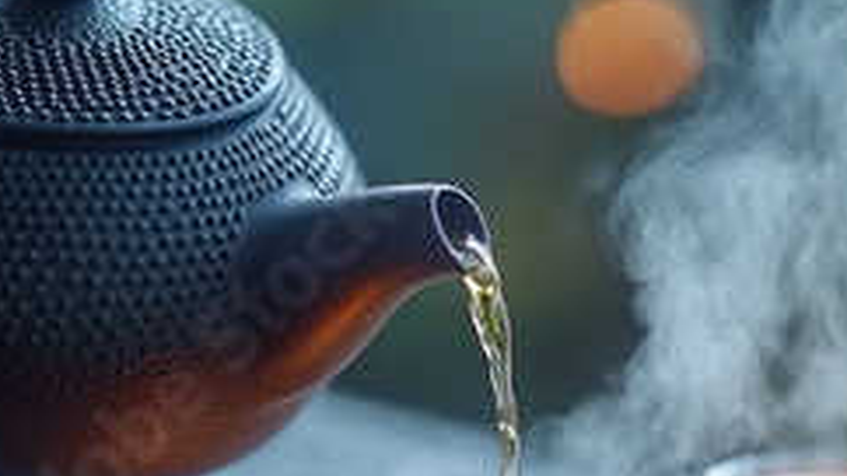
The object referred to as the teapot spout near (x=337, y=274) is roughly 5.8 cm long.
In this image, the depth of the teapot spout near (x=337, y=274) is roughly 77.2 cm.
